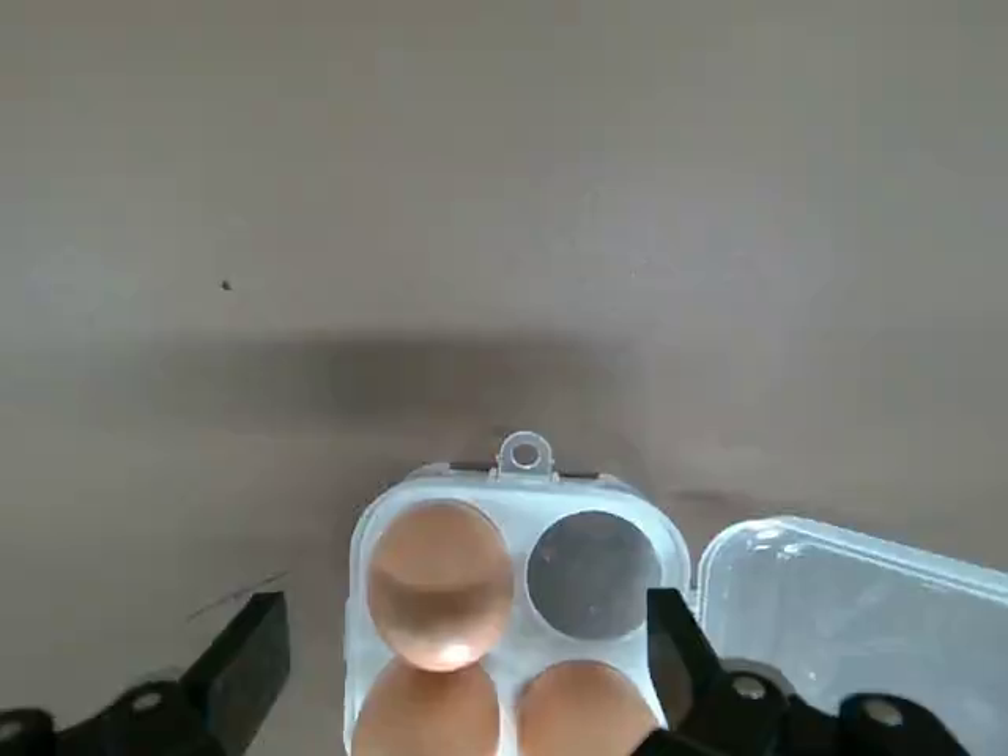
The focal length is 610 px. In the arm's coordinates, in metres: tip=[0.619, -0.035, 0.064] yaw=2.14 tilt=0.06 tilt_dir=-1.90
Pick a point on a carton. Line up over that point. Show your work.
Carton: at (522, 471)
Where the gripper would land: (477, 571)
Offset right in the image ≈ 0.012 m
Offset up in the image ≈ 0.024 m
Image right, in the arm's axes = (cos(yaw), sin(yaw)) = (cos(2.14), sin(2.14)) = (-0.539, 0.842)
Image up, in the arm's axes = (-sin(yaw), cos(yaw)) = (-0.842, -0.539)
Move = offset right × image right + offset up × image up = 0.012 × (-0.539, 0.842) + 0.024 × (-0.842, -0.539) = (-0.027, -0.003) m
Target = tip + move = (0.619, -0.035) + (-0.027, -0.003) = (0.592, -0.038) m
Distance to move = √((-0.027)² + (-0.003)²) = 0.027 m
Already lined up (within 0.02 m)? 0.027 ≥ 0.02, so no
